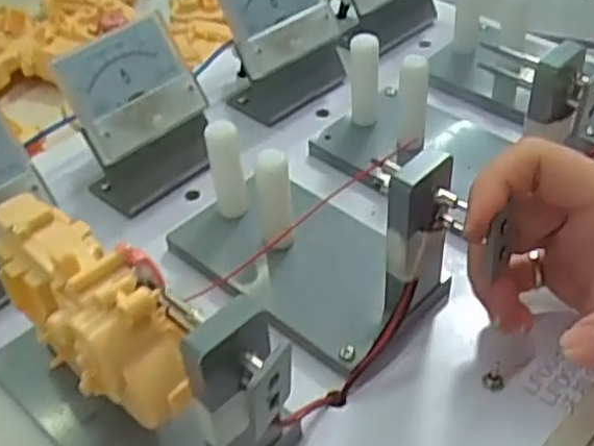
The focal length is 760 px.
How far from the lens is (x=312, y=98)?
44.9 cm

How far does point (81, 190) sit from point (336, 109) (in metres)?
0.153

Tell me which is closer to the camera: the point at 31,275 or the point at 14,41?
the point at 31,275

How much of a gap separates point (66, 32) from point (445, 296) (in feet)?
1.380

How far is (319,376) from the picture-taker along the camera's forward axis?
31.4 centimetres

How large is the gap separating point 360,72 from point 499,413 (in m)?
0.193

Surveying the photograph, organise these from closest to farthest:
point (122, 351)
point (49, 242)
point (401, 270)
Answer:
point (122, 351)
point (49, 242)
point (401, 270)

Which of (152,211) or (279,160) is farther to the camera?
(152,211)

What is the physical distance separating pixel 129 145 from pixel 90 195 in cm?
4.7

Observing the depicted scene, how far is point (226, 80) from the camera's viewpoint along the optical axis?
487 millimetres

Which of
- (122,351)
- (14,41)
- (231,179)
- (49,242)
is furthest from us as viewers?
(14,41)

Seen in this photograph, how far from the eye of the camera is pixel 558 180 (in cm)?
26.2

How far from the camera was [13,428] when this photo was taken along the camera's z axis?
0.304m

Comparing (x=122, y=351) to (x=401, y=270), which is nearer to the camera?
(x=122, y=351)

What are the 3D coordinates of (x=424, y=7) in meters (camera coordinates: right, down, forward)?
(0.087, -0.146, 0.514)

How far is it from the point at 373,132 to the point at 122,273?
0.679 feet

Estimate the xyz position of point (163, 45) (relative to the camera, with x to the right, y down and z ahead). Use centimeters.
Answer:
(-6.9, -9.2, 39.6)

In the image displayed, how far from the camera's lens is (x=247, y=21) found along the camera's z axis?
0.424m

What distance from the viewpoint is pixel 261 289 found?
1.335ft

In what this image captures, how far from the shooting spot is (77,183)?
0.414 metres

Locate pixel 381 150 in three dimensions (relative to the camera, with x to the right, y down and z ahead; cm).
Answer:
(4.7, -4.0, 42.2)

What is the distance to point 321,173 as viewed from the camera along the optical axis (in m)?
0.415

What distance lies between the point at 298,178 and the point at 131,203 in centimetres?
9.2
